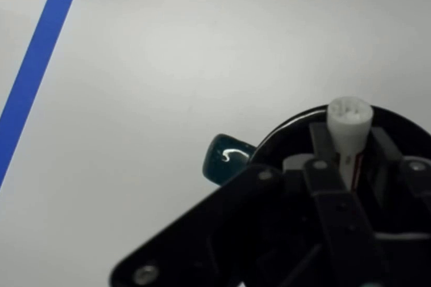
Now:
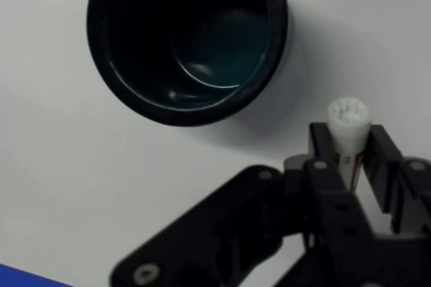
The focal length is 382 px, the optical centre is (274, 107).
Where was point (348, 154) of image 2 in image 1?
moved
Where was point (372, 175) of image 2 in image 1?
on the gripper
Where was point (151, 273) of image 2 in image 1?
on the gripper
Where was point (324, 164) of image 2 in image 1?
on the gripper
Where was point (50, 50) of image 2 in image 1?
[134, 228]
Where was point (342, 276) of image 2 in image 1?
on the gripper
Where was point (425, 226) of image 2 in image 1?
on the gripper
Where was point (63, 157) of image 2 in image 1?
out of view
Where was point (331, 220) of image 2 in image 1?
on the gripper
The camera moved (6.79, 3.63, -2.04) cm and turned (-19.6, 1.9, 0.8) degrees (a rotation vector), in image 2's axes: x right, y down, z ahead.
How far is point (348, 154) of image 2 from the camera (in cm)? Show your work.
In image 1: it moved, so can't triangulate
Depth by eye: about 16.4 cm
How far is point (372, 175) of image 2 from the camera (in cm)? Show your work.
In image 1: it moves with the camera, so can't triangulate
Depth by eye: about 15.8 cm
